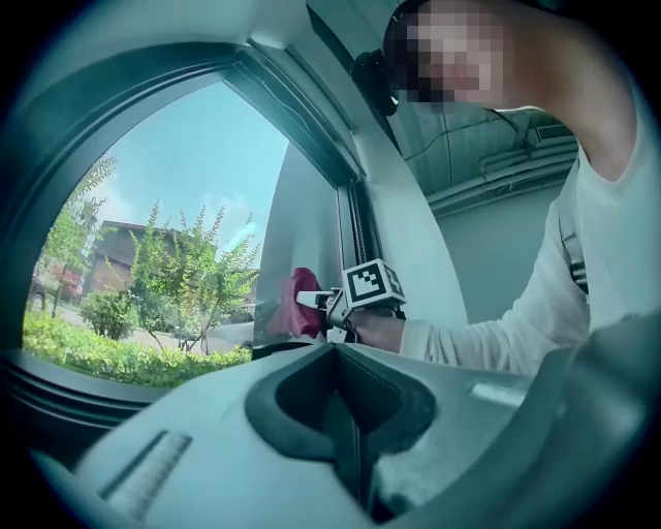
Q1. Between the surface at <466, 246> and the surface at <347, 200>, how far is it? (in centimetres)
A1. 190.6 cm

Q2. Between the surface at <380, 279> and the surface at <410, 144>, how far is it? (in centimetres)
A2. 185.8 cm

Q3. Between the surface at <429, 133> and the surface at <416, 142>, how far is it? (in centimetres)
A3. 16.6 cm

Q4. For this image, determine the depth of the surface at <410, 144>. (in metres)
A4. 1.310 m

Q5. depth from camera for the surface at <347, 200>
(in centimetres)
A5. 66.5 cm

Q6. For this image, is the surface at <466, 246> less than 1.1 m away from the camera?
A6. no

